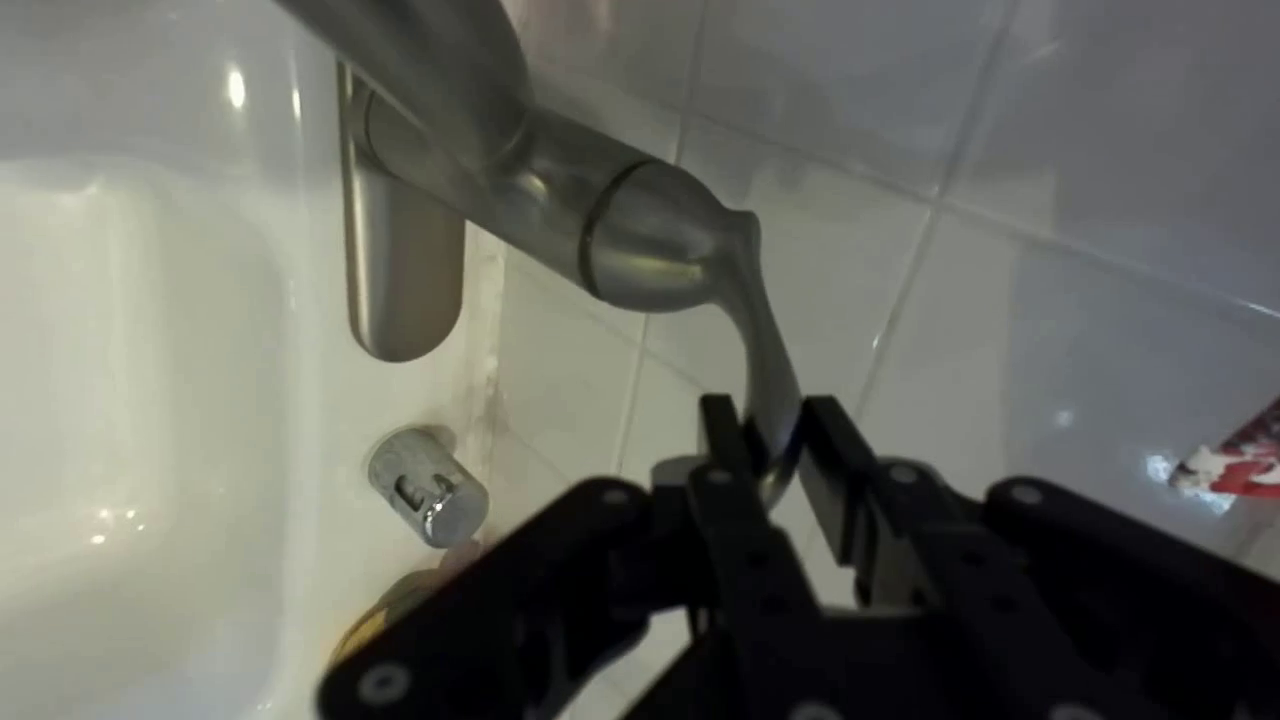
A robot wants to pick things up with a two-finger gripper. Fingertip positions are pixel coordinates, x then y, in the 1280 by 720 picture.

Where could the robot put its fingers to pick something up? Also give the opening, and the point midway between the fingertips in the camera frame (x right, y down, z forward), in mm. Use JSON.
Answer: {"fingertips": [[383, 526], [478, 452]], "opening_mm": 64, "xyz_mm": [-119, 71, 413]}

